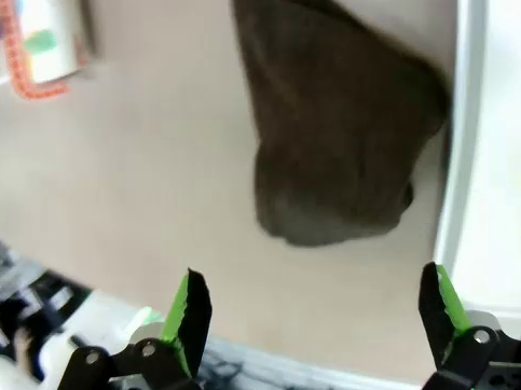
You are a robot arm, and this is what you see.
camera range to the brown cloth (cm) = 21.1
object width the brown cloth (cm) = 11.6
